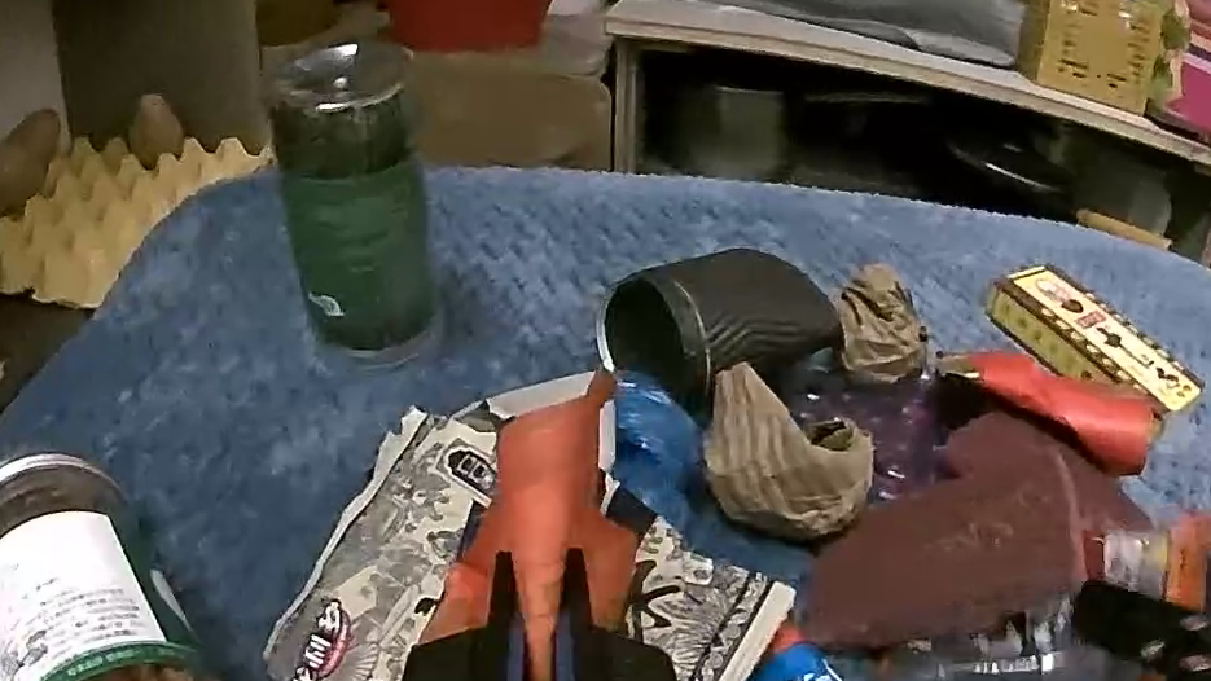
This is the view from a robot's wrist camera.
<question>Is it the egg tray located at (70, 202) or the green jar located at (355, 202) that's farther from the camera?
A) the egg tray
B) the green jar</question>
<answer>A)</answer>
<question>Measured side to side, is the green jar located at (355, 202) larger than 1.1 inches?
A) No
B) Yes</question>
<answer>B)</answer>
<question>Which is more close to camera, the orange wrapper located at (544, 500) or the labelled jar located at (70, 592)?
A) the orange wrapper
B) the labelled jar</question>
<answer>A)</answer>
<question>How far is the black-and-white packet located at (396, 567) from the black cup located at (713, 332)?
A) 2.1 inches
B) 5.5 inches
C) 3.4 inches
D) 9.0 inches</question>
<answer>B)</answer>
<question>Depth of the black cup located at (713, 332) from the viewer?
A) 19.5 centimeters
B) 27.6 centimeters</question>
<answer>B)</answer>
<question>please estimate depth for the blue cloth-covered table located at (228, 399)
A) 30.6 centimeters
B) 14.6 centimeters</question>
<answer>A)</answer>
